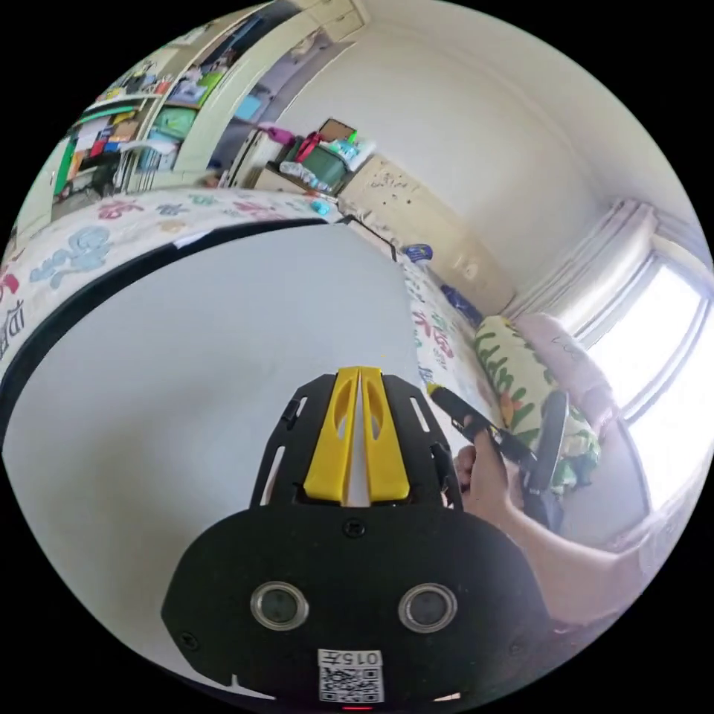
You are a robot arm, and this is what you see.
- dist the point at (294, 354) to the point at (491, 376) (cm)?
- 117.1 cm
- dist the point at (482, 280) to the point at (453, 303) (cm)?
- 77.0 cm
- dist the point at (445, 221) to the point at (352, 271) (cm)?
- 202.3 cm
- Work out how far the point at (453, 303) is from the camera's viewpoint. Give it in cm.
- 189.6 cm
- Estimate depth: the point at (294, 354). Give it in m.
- 0.282 m
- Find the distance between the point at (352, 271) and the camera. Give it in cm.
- 67.2 cm
